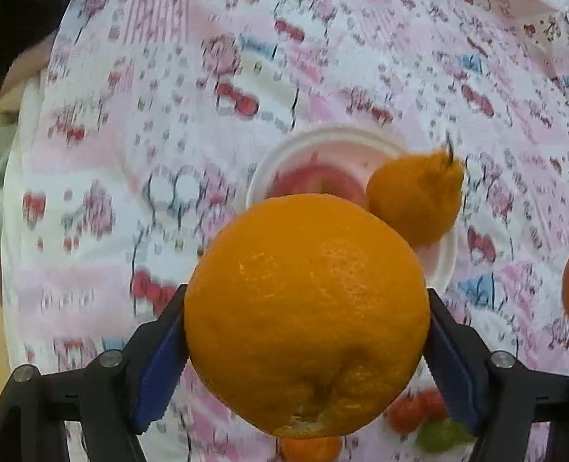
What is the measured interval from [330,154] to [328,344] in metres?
0.26

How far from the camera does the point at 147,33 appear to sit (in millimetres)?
327

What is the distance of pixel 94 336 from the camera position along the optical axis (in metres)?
0.22

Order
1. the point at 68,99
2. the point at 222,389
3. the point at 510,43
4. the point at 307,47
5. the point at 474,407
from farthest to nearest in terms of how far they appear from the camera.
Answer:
the point at 510,43 → the point at 307,47 → the point at 68,99 → the point at 222,389 → the point at 474,407

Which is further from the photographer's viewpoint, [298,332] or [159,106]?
[159,106]

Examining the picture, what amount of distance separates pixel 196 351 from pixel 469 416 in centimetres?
7.7

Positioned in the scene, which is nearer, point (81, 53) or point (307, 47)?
point (81, 53)

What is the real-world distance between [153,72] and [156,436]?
345mm

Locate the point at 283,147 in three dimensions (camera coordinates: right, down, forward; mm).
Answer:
(-1, -75, 295)

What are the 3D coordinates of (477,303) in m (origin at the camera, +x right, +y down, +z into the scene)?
(0.195, 0.078, 0.296)

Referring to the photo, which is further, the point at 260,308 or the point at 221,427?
the point at 221,427

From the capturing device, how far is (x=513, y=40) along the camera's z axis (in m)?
0.49

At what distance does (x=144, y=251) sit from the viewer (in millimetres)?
257

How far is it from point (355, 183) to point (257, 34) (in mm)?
257

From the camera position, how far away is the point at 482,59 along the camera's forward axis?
42.5 cm

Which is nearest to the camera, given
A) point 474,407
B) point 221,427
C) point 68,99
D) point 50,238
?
point 474,407

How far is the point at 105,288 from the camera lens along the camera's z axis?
0.778 ft

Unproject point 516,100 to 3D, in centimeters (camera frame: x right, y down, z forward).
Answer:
(36.7, -20.1, 40.6)

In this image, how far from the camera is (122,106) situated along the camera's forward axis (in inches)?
11.47

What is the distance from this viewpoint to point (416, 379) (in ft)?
0.86

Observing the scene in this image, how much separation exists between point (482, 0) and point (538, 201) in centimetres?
49.6

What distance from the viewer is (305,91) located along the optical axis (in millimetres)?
342

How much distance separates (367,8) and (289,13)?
0.13m
